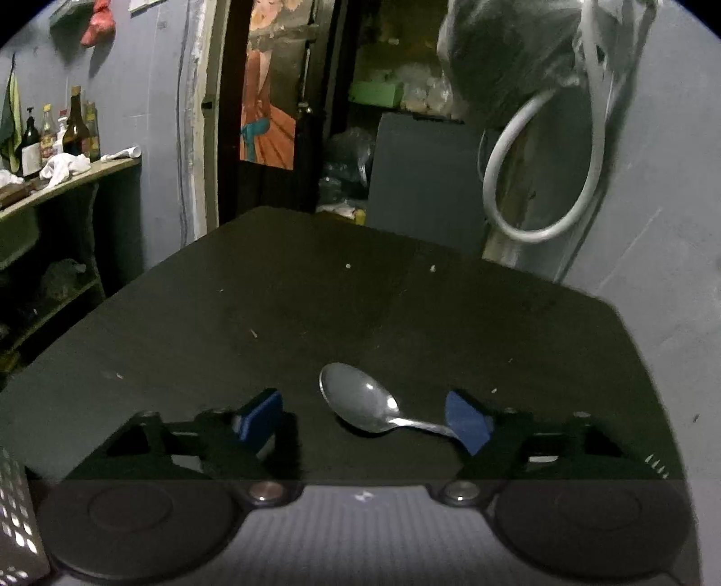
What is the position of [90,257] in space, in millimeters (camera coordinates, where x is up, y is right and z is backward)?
(181, -889, -792)

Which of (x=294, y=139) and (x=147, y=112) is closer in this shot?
(x=147, y=112)

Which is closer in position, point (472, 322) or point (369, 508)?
point (369, 508)

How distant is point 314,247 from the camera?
1.106 feet

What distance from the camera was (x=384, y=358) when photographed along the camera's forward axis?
0.709ft

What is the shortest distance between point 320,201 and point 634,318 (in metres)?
1.445

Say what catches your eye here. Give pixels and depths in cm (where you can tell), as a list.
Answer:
- black table (315, 293): 26.8 cm
- basket (17, 518)
- steel spoon (360, 400): 17.1 cm

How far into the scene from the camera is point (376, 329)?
23.9cm

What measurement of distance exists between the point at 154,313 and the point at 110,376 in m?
0.069

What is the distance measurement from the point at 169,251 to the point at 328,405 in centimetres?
89.2

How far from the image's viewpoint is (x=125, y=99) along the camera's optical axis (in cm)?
60.7

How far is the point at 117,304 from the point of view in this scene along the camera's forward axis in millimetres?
220

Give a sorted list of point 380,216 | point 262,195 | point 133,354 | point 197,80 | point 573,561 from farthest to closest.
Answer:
point 262,195 > point 380,216 > point 197,80 > point 133,354 > point 573,561

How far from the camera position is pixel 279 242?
33.9cm

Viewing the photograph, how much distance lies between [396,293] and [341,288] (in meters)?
0.047

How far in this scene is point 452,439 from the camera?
168 millimetres

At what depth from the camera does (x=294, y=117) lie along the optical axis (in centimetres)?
128.4

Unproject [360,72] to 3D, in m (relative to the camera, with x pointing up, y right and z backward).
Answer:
(1.319, -0.030, -1.478)
